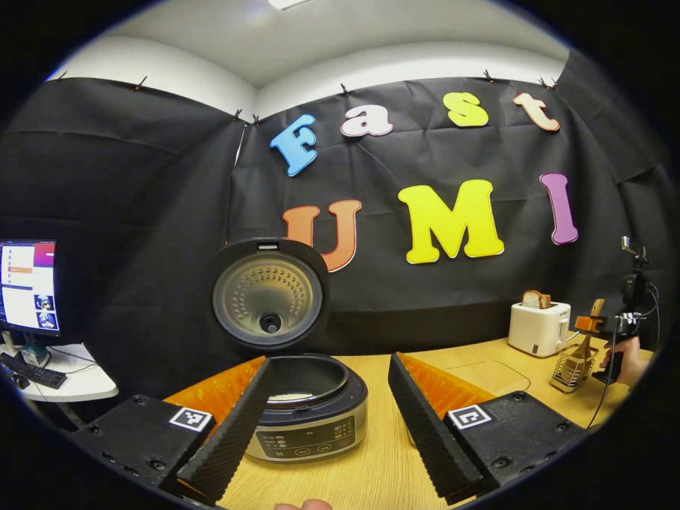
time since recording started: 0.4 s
Q1. Please compute the straight-line distance between the open rice cooker at (307, 406) and pixel (334, 282). (in centimeters) Round it.
A1. Around 59 centimeters.

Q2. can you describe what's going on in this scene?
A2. a two-jawed gripper with orange and black fingers is reaching over a light wooden table with a rice cooker and a white toaster on it. black fabric covers the walls, with big colourful letters spelling "fast umi". there's a white desk with a monitor and keyboard off to the left, and a hand holding some gear at the right edge.

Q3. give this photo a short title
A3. gripper at a kitchen table

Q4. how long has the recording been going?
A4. it's been going for 0.4 s.

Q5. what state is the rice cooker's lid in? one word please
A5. open

Q6. How far is pixel (203, 187) located from pixel (375, 283), in centimeters? Round it.
A6. Around 85 centimeters.

Q7. Please verify whether the lens is less than 40 centimeters from pixel (334, 282).
A7. Nope.

Q8. I need to know if the open rice cooker at (307, 406) is closer than 40 centimeters to the camera.
A8. Yep.

